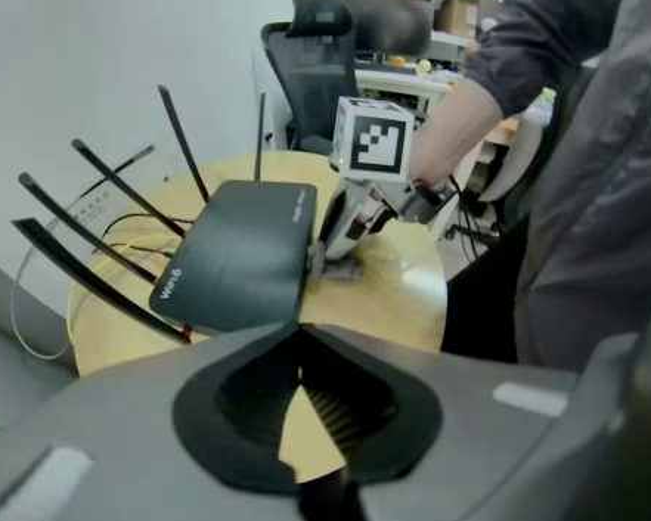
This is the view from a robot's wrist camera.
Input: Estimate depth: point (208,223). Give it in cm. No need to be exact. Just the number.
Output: 28
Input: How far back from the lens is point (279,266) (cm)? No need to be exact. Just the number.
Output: 25
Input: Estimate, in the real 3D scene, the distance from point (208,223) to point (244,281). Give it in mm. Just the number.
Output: 113
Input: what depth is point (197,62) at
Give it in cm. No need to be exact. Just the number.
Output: 37
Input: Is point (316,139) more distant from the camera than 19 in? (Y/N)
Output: Y.
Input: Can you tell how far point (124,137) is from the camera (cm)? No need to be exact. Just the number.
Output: 30
